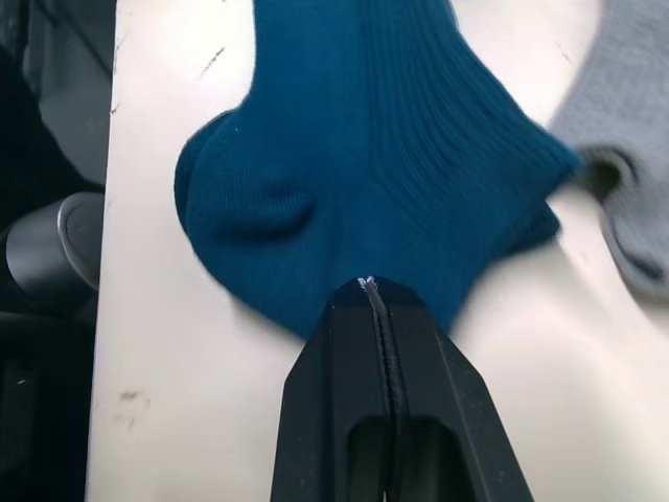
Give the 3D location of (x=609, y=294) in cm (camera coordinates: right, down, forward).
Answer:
(6.8, 1.1, 10.0)

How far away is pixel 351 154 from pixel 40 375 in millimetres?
187

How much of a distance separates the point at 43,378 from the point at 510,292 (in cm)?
21.2

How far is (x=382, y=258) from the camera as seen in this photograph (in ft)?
0.337

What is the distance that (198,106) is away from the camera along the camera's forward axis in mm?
151

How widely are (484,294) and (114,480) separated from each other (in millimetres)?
99

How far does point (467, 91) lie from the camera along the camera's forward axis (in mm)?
115

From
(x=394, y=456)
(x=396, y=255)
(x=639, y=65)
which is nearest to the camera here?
(x=394, y=456)

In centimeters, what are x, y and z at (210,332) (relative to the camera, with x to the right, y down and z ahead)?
(-3.3, 2.2, 10.8)

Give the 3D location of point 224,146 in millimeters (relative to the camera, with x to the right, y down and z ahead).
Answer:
(-33, -31, 124)

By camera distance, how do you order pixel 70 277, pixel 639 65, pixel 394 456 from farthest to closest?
pixel 70 277 > pixel 639 65 > pixel 394 456

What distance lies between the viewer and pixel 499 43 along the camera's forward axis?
0.148 m

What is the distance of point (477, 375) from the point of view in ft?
0.214

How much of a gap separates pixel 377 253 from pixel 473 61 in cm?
6.8

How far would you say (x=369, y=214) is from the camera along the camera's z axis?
10.9 cm

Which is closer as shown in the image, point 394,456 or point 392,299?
point 394,456

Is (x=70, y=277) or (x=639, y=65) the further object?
(x=70, y=277)

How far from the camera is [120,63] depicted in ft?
0.559

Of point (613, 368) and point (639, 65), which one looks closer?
point (613, 368)

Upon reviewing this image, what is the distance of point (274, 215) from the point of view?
10.8cm

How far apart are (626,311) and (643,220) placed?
0.077ft

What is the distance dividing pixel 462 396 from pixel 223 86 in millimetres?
141

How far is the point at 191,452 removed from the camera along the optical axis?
95 millimetres
